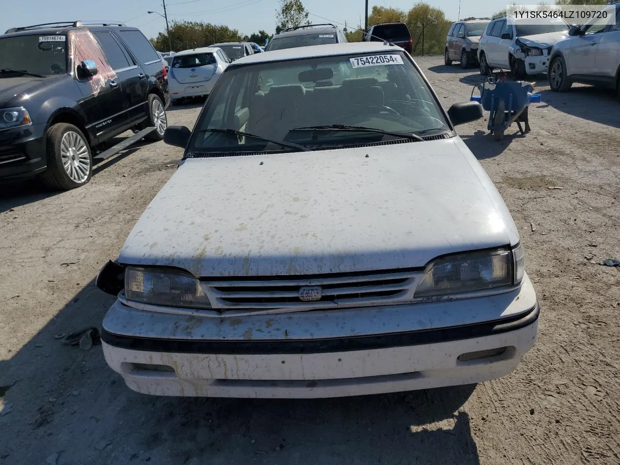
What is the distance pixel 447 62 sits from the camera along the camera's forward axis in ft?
68.7

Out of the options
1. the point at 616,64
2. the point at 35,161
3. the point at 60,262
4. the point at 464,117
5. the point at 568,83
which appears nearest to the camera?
the point at 464,117

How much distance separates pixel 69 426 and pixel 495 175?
16.5ft

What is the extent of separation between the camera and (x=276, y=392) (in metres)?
2.06

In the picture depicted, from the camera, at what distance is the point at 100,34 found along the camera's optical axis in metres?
7.59

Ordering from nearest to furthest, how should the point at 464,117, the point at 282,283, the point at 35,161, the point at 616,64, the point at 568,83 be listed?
the point at 282,283 → the point at 464,117 → the point at 35,161 → the point at 616,64 → the point at 568,83

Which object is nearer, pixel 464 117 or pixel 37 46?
pixel 464 117

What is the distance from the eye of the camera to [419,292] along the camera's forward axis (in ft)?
6.63

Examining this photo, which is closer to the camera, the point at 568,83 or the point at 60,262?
the point at 60,262

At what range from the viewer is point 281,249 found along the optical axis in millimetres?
2025

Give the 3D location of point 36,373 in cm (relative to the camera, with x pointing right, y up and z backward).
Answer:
(-161, -83, -290)

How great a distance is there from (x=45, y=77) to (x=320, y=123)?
4949mm

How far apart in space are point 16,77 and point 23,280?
3642 millimetres

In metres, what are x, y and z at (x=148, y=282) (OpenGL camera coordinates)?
(-0.70, -0.22, -2.14)

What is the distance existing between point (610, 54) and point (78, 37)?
8.83 meters

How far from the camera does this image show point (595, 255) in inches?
146

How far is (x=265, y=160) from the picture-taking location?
2939mm

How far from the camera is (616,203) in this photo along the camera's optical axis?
15.2ft

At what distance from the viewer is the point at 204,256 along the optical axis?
2062 millimetres

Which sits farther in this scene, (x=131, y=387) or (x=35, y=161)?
(x=35, y=161)

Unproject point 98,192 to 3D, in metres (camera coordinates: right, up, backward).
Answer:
(-2.68, 0.51, -6.27)

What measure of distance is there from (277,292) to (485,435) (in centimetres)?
115

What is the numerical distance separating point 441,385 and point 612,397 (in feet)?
3.09
